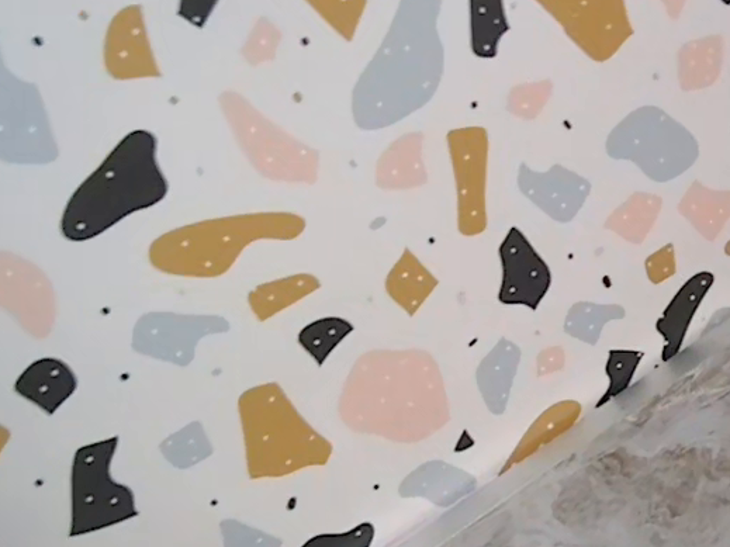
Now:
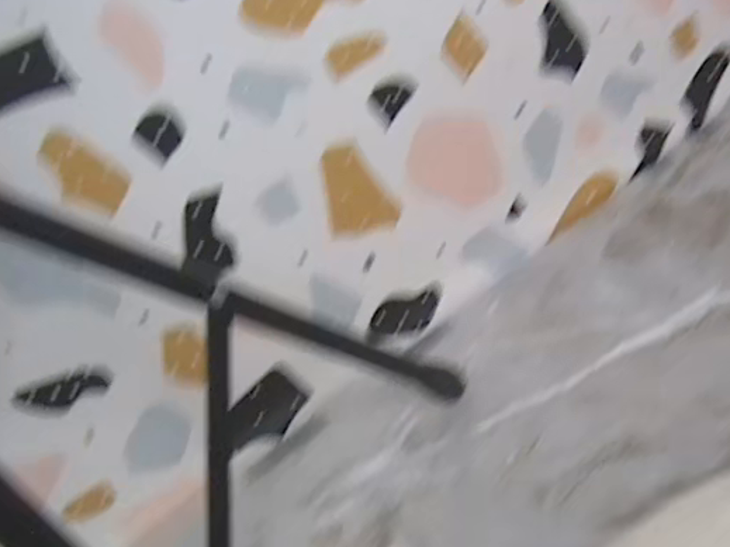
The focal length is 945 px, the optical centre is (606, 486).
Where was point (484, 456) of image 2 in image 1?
out of view
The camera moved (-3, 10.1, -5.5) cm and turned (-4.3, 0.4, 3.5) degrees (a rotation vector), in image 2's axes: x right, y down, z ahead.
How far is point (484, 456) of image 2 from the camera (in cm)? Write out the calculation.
Same point in image 1: out of view, so can't triangulate
Depth ≈ 45.7 cm
